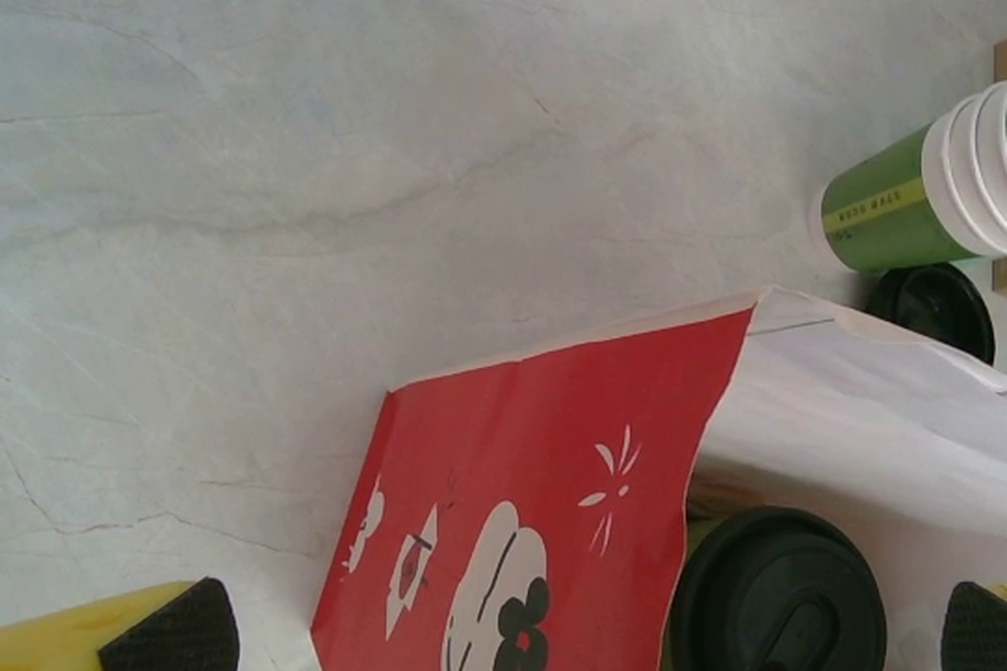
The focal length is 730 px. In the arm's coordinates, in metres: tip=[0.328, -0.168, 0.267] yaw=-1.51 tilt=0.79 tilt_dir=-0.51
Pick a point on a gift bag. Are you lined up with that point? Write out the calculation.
Gift bag: at (504, 539)
Going straight down, the gripper lands at: (311, 527)
Offset right in the image ~ 0.009 m
Offset up in the image ~ 0.006 m
Image right, in the arm's axes = (cos(yaw), sin(yaw)) = (cos(-1.51), sin(-1.51)) = (0.061, -0.998)
Image up, in the arm's axes = (-sin(yaw), cos(yaw)) = (0.998, 0.061)
Move = offset right * image right + offset up * image up = 0.009 * (0.061, -0.998) + 0.006 * (0.998, 0.061) = (0.007, -0.009) m
Goal = tip + move = (0.328, -0.168) + (0.007, -0.009) = (0.335, -0.177) m
Length of the move = sqrt(0.007**2 + (-0.009)**2) = 0.011 m
Lined up (within 0.02 m)? 0.011 < 0.02, so yes
